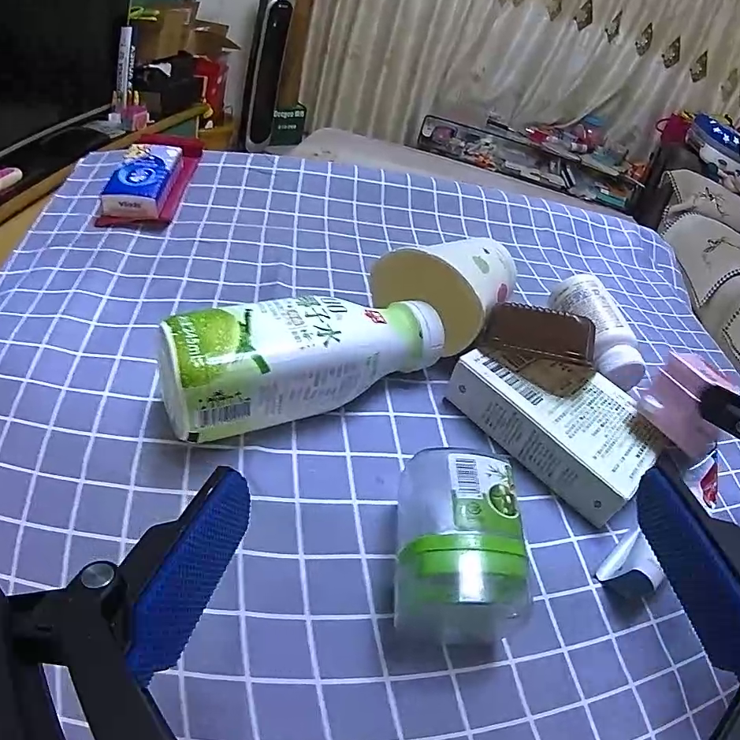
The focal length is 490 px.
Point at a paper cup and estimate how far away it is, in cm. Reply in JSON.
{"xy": [442, 287], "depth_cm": 27.6}
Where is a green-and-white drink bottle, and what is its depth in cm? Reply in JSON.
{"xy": [284, 366], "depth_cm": 20.3}
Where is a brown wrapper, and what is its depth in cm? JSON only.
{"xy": [541, 346], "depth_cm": 25.4}
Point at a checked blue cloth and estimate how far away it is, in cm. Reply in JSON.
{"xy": [48, 452], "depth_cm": 17.1}
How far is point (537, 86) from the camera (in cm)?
255.9
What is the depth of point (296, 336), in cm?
21.2
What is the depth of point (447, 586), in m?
0.149
